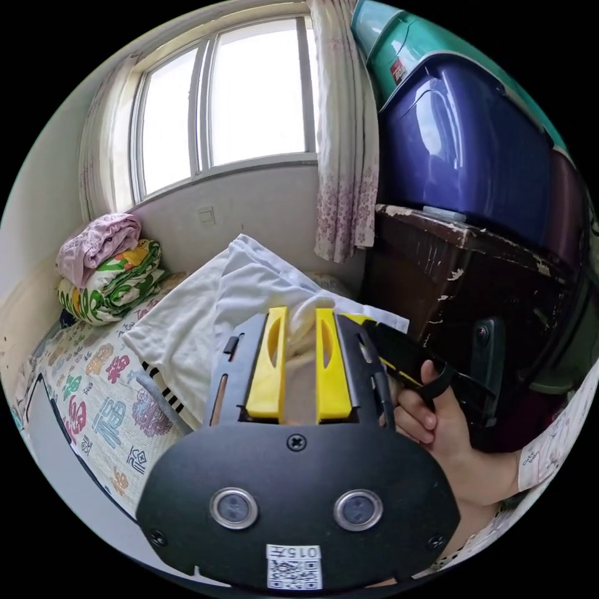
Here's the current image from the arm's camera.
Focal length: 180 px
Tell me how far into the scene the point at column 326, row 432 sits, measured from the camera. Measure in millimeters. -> 50 millimeters
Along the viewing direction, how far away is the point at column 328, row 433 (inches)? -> 1.9 inches
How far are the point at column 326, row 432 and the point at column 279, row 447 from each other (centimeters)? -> 1.6 centimeters
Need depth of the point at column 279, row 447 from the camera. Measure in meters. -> 0.045 meters
